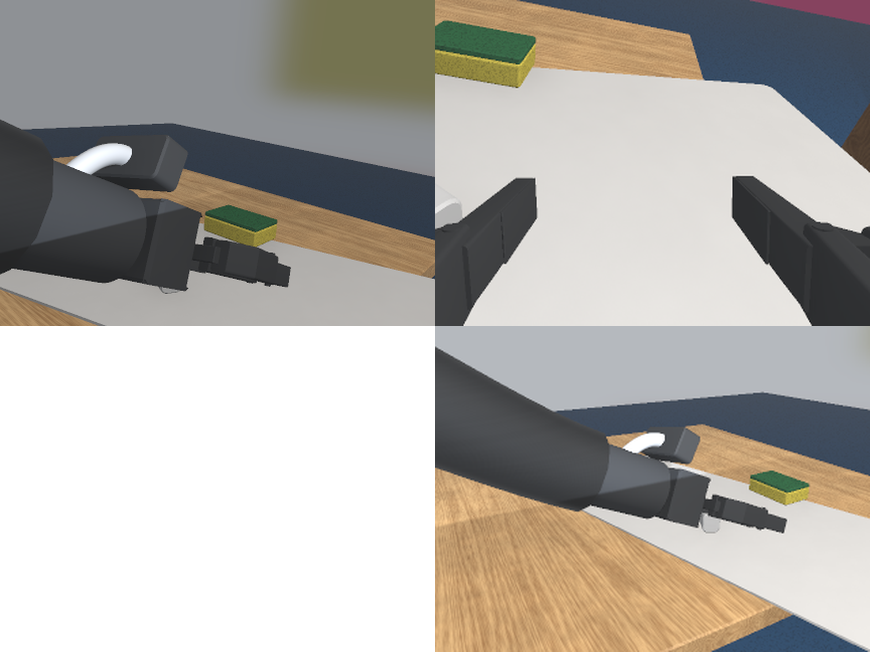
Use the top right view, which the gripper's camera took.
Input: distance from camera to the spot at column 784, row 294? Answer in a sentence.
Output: The spot at column 784, row 294 appears at a camera distance of 195 millimetres.
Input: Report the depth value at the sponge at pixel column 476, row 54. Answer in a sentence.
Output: The sponge at pixel column 476, row 54 is at a depth of 268 millimetres.
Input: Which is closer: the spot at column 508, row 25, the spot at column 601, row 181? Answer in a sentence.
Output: Looking at the spot at column 508, row 25 and the spot at column 601, row 181, what sits nearer the lens is the spot at column 601, row 181.
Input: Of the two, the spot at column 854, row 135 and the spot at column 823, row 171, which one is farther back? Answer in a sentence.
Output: Between the spot at column 854, row 135 and the spot at column 823, row 171, the one lying at greater depth is the spot at column 854, row 135.
